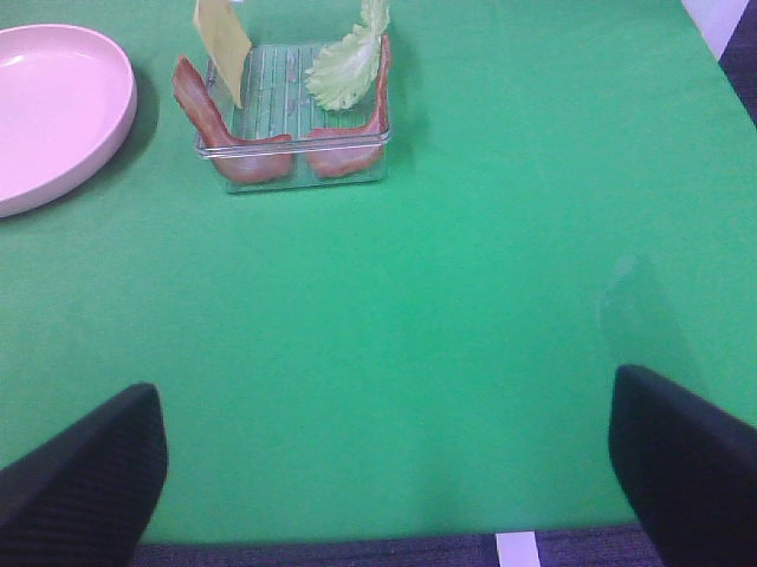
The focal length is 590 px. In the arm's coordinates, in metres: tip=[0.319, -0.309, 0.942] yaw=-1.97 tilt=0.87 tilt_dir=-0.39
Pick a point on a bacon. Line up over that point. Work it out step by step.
Bacon: at (191, 93)
Going straight down, the gripper lands at: (370, 521)
Gap right in the image ≈ -0.120 m
Gap up in the image ≈ 0.258 m
Image right, in the arm's axes = (cos(yaw), sin(yaw)) = (cos(-1.97), sin(-1.97)) = (-0.389, -0.921)
Image up, in the arm's axes = (-sin(yaw), cos(yaw)) = (0.921, -0.389)
Move = gap right × image right + gap up × image up = -0.120 × (-0.389, -0.921) + 0.258 × (0.921, -0.389) = (0.284, 0.010) m
Target = tip + move = (0.319, -0.309) + (0.284, 0.010) = (0.603, -0.299) m
Length of the move = √(0.284² + 0.010²) = 0.284 m
Lined up to begin with (within 0.02 m)? 0.284 ≥ 0.02, so no
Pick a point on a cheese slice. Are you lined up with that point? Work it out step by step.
Cheese slice: at (227, 41)
Going straight down, the gripper lands at: (370, 521)
Gap right in the image ≈ -0.117 m
Gap up in the image ≈ 0.361 m
Image right, in the arm's axes = (cos(yaw), sin(yaw)) = (cos(-1.97), sin(-1.97)) = (-0.389, -0.921)
Image up, in the arm's axes = (-sin(yaw), cos(yaw)) = (0.921, -0.389)
Move = gap right × image right + gap up × image up = -0.117 × (-0.389, -0.921) + 0.361 × (0.921, -0.389) = (0.378, -0.033) m
Target = tip + move = (0.319, -0.309) + (0.378, -0.033) = (0.697, -0.342) m
Length of the move = √(0.378² + (-0.033)²) = 0.379 m
Lined up (within 0.02 m)? 0.379 ≥ 0.02, so no
